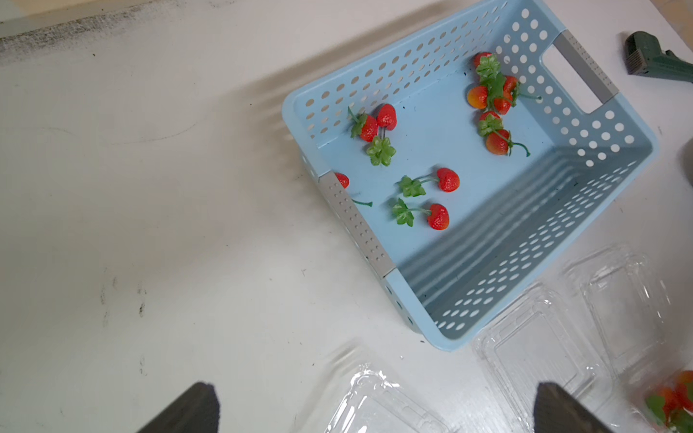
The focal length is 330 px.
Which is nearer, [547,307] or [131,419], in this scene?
[131,419]

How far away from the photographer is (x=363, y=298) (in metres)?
0.29

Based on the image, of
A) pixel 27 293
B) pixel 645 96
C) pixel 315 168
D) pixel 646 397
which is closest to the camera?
pixel 315 168

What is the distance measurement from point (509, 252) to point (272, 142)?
25.5 centimetres

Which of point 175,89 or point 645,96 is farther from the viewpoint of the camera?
point 645,96

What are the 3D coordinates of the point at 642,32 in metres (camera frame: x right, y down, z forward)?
(0.419, -0.244, 0.418)

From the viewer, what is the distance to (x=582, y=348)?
0.30 metres

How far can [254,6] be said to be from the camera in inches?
14.80

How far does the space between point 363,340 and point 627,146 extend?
0.31 m

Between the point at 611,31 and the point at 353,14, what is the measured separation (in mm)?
383

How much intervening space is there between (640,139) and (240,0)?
1.442ft

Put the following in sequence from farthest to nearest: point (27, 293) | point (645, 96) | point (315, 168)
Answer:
point (645, 96) → point (27, 293) → point (315, 168)

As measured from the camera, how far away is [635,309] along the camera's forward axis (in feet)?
1.04

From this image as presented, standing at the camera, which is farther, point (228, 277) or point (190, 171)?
point (190, 171)

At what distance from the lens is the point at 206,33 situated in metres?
0.36

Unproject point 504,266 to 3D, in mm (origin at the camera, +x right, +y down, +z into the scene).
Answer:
(142, 42, 277)

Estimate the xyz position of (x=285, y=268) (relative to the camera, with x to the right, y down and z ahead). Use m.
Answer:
(-0.052, 0.043, 0.295)

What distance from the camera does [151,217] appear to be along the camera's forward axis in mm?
297

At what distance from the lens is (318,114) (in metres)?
0.28

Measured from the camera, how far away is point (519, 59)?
1.154 feet

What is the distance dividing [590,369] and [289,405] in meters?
0.28

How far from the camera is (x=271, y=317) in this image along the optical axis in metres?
0.28

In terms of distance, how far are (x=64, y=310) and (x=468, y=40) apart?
435mm
